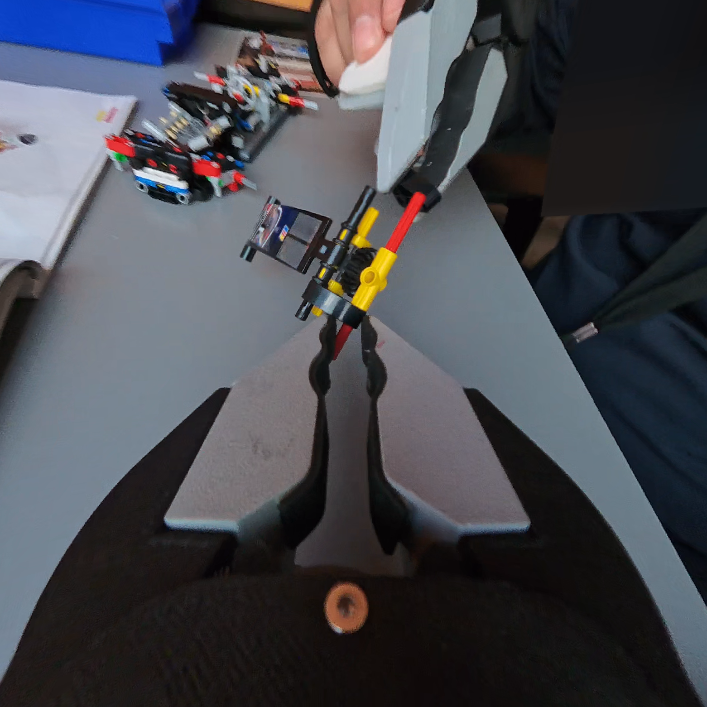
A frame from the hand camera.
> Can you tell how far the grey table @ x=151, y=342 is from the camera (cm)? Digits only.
20.2
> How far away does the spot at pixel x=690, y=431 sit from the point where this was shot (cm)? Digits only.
24.6
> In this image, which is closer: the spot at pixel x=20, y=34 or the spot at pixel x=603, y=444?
spot at pixel x=603, y=444
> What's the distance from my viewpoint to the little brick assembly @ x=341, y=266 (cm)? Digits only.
14.1
